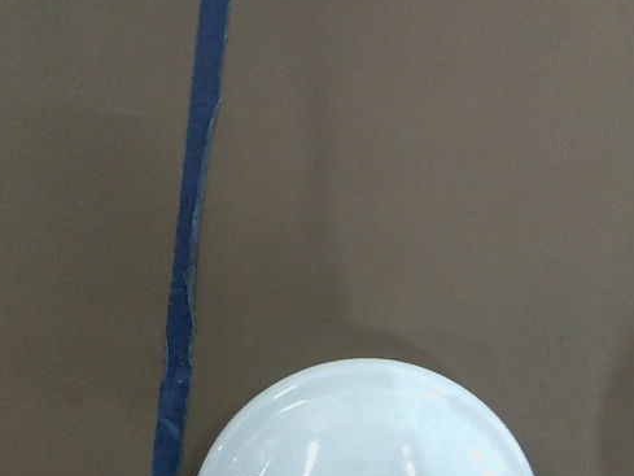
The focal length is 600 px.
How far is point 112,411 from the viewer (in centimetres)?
19.3

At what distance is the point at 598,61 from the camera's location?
0.629 ft

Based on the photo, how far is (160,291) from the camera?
0.193 metres

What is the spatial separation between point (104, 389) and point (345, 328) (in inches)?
3.12

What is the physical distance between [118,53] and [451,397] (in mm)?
150

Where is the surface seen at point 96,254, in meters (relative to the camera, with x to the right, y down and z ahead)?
(-0.070, 0.005, 0.194)

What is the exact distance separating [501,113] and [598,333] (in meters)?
0.077

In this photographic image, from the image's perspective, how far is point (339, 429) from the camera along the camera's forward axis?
179 millimetres

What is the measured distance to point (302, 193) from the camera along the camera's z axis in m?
0.193

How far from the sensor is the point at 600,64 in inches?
7.55

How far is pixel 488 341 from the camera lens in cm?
19.1

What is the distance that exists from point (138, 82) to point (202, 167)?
0.034 m

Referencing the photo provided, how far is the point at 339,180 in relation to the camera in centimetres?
19.3

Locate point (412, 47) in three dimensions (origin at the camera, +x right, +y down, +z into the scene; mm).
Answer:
(31, -61, 193)

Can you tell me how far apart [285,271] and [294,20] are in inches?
3.16

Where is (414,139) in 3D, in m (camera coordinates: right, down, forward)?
(0.031, -0.031, 0.192)

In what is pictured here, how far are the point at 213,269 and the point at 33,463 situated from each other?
0.085 metres

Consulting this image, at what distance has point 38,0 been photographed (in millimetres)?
195
